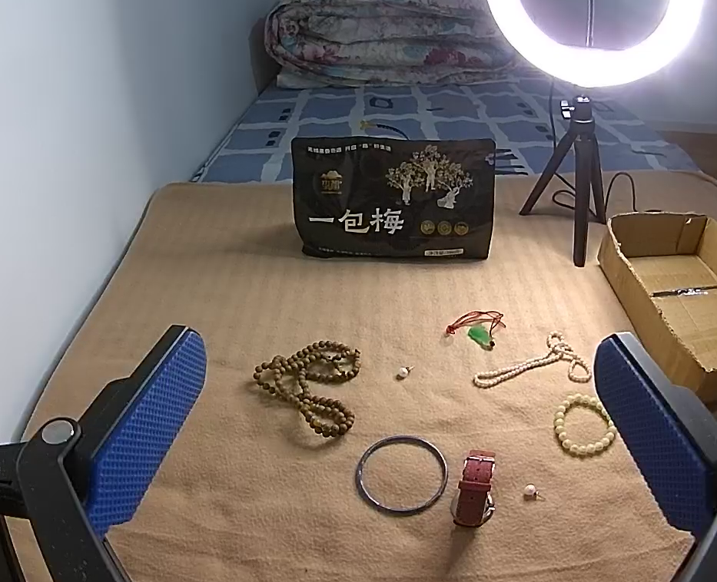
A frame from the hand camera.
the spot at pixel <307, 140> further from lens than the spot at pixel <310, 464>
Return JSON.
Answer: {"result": true}
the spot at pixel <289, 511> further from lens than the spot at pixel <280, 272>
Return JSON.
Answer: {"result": false}
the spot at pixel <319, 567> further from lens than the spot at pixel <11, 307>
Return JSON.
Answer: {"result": false}
